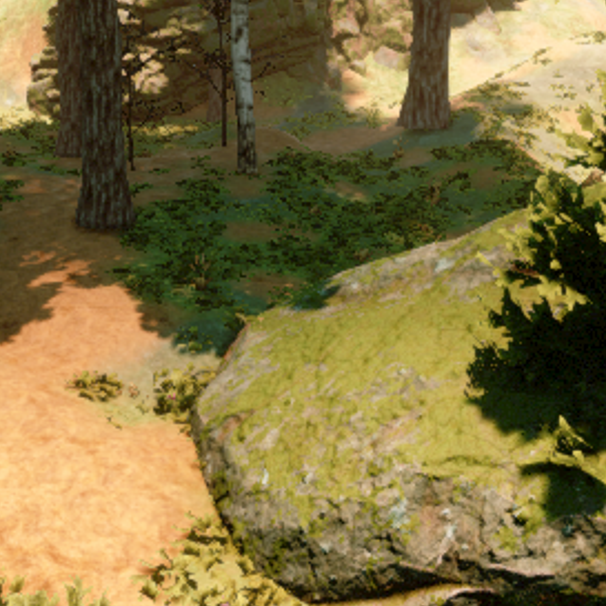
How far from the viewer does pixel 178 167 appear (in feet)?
83.3

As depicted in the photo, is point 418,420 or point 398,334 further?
point 398,334

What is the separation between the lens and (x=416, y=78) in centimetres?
2886

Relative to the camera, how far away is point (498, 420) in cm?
865

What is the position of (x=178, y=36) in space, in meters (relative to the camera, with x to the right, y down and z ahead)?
(-6.19, -13.14, 33.82)

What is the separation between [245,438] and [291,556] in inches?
73.7

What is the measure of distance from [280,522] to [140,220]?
12.0 metres

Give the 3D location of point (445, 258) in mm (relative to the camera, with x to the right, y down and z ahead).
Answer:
(2285, -765, 12010)

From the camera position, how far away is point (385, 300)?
1203 centimetres

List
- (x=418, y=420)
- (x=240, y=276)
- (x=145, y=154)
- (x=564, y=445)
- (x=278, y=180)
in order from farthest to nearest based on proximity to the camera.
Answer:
(x=145, y=154) > (x=278, y=180) > (x=240, y=276) > (x=418, y=420) > (x=564, y=445)

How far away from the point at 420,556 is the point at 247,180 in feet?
54.0

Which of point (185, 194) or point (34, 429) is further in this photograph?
point (185, 194)

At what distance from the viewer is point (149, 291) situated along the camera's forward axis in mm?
15288

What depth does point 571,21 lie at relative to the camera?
4197 cm

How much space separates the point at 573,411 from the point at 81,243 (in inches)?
504

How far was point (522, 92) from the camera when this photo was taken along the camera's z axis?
106 feet

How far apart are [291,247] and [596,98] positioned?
19.9 meters

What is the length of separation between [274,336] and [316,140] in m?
22.1

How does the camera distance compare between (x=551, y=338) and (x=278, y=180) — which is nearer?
(x=551, y=338)

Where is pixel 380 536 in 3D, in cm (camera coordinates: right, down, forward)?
(84, 264, 839)

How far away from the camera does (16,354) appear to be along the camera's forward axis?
44.2 feet

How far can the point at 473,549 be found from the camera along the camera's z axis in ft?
26.1

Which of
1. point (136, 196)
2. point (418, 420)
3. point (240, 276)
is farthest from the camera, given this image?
point (136, 196)
